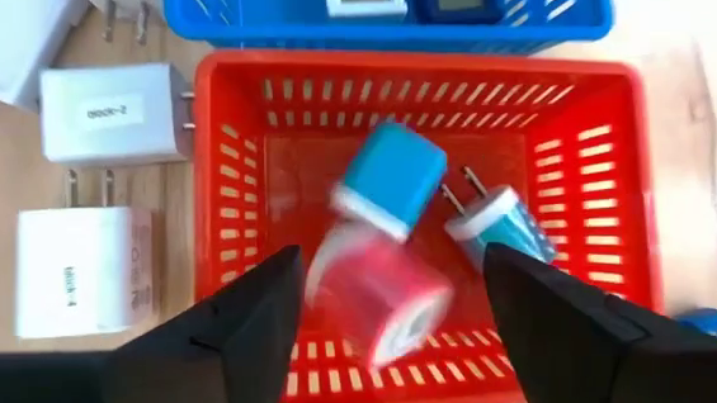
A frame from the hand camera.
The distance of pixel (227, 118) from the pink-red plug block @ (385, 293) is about 7.8cm.
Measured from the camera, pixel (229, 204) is 13.7cm away.
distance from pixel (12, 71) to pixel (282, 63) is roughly 11.4cm
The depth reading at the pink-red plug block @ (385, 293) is 13.5cm.
